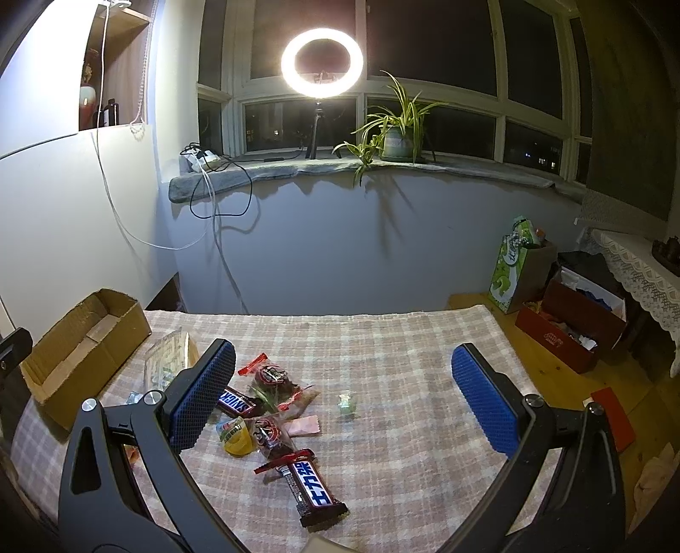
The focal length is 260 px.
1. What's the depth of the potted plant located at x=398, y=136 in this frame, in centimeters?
63.6
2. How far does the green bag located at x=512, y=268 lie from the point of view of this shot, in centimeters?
71.5
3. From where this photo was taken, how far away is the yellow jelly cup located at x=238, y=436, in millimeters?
208
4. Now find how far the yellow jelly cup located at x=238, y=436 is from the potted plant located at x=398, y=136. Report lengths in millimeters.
724
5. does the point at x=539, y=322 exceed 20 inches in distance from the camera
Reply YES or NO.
YES
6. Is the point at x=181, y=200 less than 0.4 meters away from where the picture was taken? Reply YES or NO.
NO
